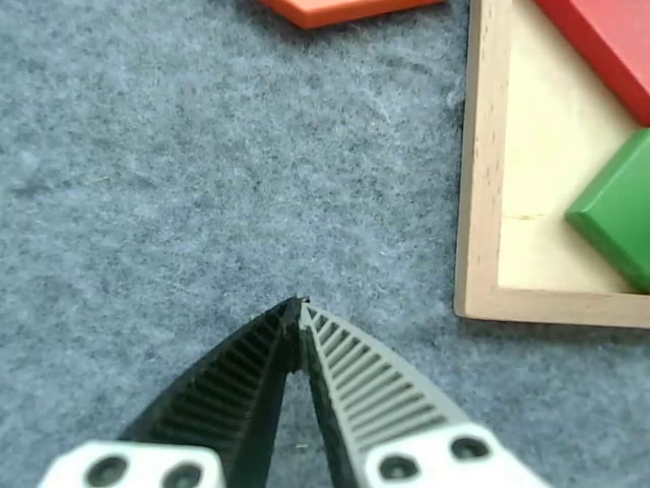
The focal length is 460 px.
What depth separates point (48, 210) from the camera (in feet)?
0.410

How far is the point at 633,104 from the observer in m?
0.137

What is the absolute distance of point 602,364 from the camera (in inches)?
5.43

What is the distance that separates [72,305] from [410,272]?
0.094 metres

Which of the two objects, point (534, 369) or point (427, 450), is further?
point (534, 369)

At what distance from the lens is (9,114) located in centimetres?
12.5

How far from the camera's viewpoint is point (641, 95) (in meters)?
0.133

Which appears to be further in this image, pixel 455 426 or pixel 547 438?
pixel 547 438

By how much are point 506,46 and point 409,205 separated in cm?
5.2

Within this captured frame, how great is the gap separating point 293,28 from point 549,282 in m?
0.106

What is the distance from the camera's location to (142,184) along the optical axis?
128 millimetres

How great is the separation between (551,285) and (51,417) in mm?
144

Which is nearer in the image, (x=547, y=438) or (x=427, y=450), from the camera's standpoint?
(x=427, y=450)

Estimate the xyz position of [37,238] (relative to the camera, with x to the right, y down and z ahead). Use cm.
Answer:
(-7.8, -0.2, 12.4)

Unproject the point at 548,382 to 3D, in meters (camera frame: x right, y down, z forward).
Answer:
(0.066, 0.041, 0.136)

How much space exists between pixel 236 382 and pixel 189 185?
0.059m

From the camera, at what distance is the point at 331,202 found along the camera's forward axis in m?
0.133

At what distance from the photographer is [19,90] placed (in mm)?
126

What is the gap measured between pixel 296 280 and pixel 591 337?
3.55 inches

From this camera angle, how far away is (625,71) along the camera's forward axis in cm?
13.3

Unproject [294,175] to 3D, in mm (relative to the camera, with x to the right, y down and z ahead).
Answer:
(-9, -20, 132)
